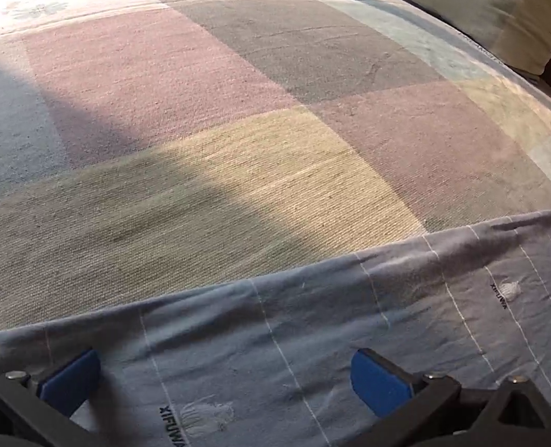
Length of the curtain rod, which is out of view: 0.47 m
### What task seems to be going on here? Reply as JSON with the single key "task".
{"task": "handling or straightening the fabric on a bed"}

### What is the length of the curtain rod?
0.47 m

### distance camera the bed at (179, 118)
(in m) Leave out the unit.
0.25

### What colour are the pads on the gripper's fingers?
Blue

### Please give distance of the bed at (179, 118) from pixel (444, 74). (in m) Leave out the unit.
0.35

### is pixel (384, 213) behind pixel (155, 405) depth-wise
yep

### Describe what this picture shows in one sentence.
A two-fingered gripper is held over a grey-blue fabric with thin pale lines, next to a checked cloth in soft colours that is partly lit by sunlight.

